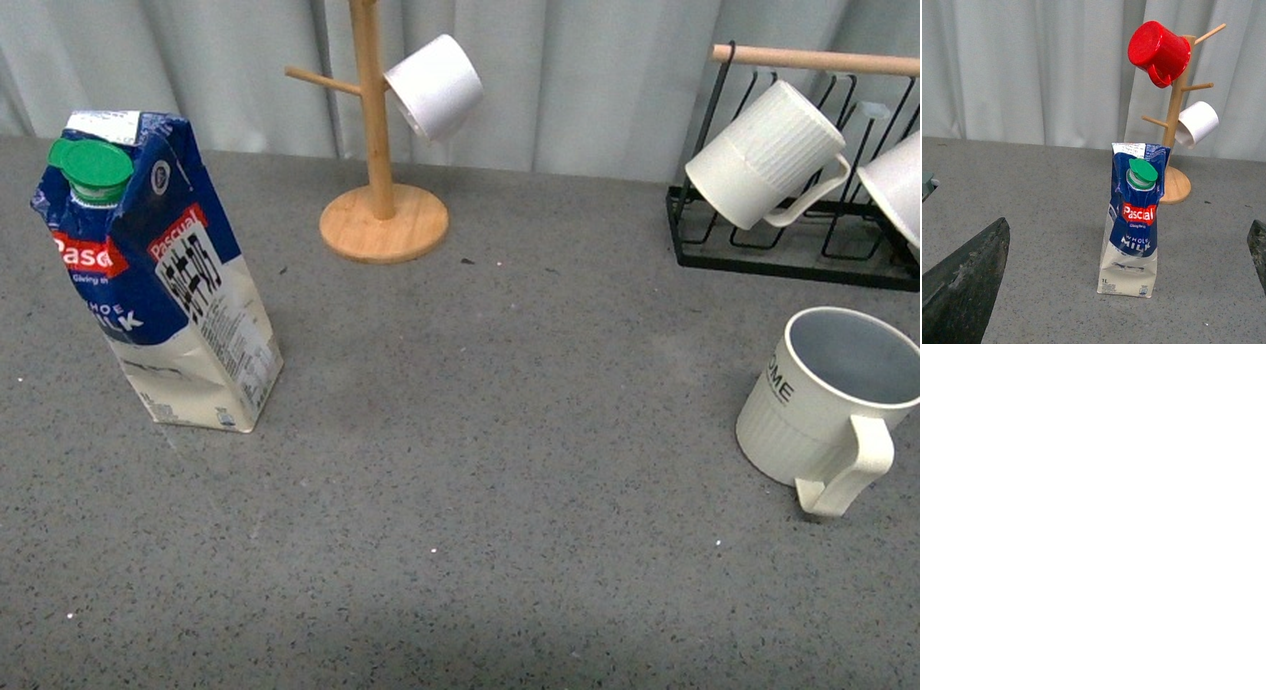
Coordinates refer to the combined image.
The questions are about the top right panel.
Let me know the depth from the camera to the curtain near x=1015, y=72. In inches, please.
The depth is 25.1 inches.

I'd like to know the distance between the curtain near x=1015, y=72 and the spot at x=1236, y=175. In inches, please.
~21.8 inches

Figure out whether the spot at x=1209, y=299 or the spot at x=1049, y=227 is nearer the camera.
It looks like the spot at x=1209, y=299 is nearer.

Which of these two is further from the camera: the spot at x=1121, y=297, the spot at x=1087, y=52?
That would be the spot at x=1087, y=52.

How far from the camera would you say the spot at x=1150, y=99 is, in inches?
About 24.9 inches.

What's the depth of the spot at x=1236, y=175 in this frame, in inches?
Somewhere near 25.7 inches.

